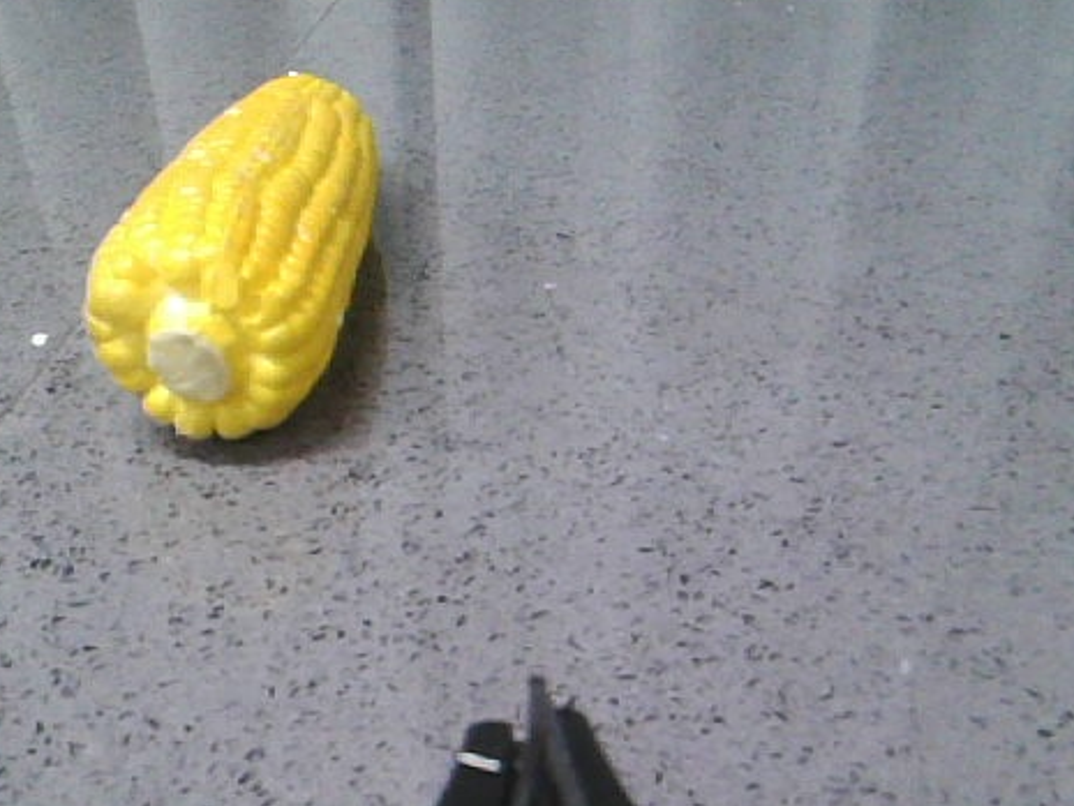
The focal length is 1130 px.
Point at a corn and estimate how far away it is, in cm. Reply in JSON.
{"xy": [225, 275], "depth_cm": 22.2}
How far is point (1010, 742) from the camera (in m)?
0.18
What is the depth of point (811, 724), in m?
0.18
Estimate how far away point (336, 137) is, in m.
0.29
